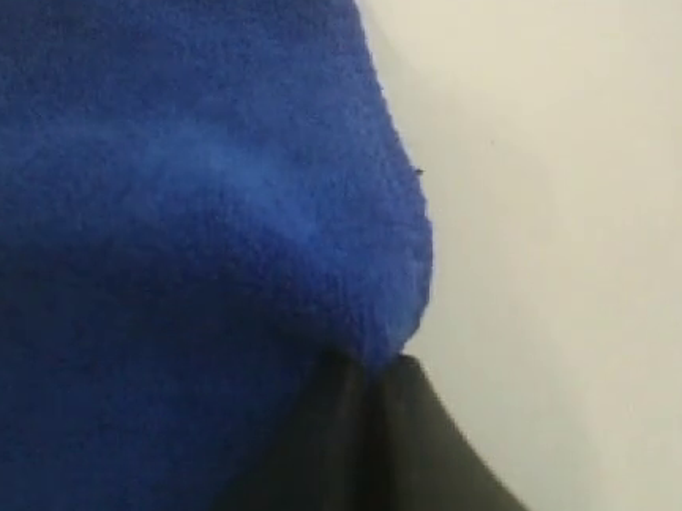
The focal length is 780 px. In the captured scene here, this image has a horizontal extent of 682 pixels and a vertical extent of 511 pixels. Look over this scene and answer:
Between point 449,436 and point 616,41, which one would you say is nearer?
point 449,436

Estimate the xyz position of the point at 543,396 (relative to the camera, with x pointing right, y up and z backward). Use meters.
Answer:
(0.044, -0.031, -0.171)

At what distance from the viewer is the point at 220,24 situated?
128mm

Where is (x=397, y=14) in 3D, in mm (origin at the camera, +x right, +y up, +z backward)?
(12, 51, -162)

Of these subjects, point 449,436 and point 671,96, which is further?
point 671,96

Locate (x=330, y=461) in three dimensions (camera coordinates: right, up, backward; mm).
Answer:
(-1, -22, -87)

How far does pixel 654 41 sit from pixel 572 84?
0.02 metres

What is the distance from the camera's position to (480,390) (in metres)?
0.17

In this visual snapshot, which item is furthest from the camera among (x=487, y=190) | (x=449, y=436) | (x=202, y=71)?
(x=487, y=190)

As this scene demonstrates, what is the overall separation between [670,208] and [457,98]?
0.05 meters

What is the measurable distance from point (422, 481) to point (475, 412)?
91 mm

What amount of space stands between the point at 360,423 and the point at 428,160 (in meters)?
0.08

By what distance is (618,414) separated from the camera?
0.17 metres

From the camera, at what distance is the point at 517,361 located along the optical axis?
0.17 m

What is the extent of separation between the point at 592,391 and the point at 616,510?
0.088 ft

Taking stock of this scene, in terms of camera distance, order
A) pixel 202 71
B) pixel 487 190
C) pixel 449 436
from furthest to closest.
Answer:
1. pixel 487 190
2. pixel 202 71
3. pixel 449 436

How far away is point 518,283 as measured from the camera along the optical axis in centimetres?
16.9

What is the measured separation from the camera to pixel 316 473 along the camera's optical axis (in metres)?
0.08

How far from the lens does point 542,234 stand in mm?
168

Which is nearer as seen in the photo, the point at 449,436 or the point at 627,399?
the point at 449,436

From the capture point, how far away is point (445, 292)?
168mm

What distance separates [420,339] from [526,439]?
0.105ft

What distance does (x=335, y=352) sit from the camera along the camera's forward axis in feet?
0.38
